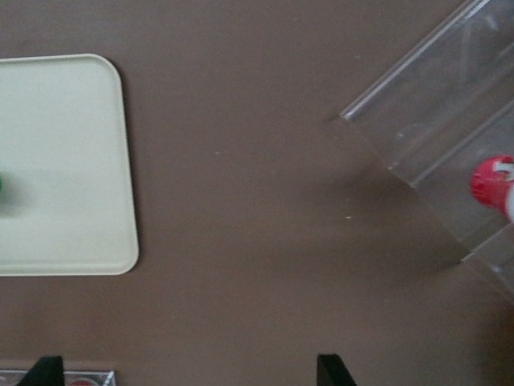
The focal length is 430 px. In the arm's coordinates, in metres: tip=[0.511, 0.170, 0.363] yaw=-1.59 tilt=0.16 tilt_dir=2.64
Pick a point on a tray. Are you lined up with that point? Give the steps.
Tray: pixel (48, 109)
Where the gripper would land: (235, 170)
Offset right in the image ≈ -0.220 m
Offset up in the image ≈ 0.078 m
Image right, in the arm's axes = (cos(yaw), sin(yaw)) = (cos(-1.59), sin(-1.59)) = (-0.019, -1.000)
Image up, in the arm's axes = (-sin(yaw), cos(yaw)) = (1.000, -0.019)
Move = offset right · image right + offset up · image up = -0.220 · (-0.019, -1.000) + 0.078 · (1.000, -0.019) = (0.082, 0.219) m
Target = tip + move = (0.511, 0.170) + (0.082, 0.219) = (0.593, 0.389) m
Distance to move = √(0.082² + 0.219²) = 0.234 m
Lined up (within 0.02 m)? 0.234 ≥ 0.02, so no
